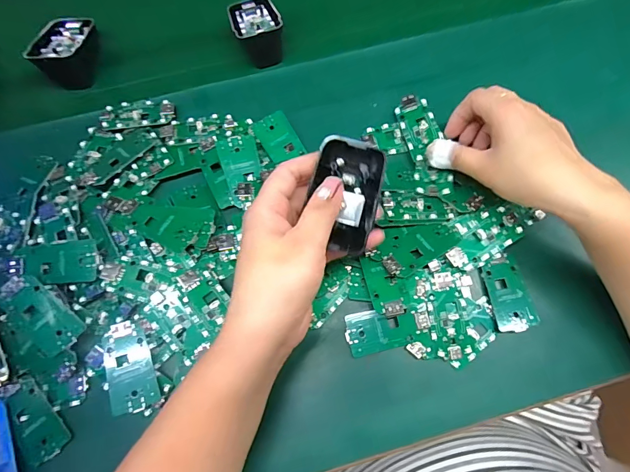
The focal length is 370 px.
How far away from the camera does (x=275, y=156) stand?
335mm

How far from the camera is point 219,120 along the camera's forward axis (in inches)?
13.86

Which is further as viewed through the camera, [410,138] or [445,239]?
[410,138]

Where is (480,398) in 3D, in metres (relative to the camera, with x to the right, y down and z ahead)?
(0.134, 0.132, 0.291)

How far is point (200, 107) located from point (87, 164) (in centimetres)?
10.9

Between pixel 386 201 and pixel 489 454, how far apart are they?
258 millimetres

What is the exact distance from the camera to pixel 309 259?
0.201 meters

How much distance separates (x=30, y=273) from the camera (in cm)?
29.6

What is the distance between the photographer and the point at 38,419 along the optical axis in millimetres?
288

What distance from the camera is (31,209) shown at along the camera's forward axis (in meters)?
0.324

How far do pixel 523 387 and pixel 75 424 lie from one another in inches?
13.42

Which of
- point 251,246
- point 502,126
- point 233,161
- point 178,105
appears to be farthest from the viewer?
point 178,105

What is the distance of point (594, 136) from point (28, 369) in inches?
21.71

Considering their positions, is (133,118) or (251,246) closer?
(251,246)

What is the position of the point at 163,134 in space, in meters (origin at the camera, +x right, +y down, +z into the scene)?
(-0.135, -0.091, 0.345)

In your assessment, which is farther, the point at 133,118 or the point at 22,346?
the point at 133,118

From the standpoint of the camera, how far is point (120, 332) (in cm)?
28.8

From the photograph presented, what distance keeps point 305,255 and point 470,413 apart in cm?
20.8

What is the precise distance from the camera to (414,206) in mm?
302

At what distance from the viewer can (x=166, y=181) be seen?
334mm

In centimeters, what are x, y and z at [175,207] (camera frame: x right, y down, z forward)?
(-11.4, -2.3, 31.5)

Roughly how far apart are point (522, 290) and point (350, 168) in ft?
0.563

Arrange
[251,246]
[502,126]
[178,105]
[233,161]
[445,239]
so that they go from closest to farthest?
[251,246], [502,126], [445,239], [233,161], [178,105]
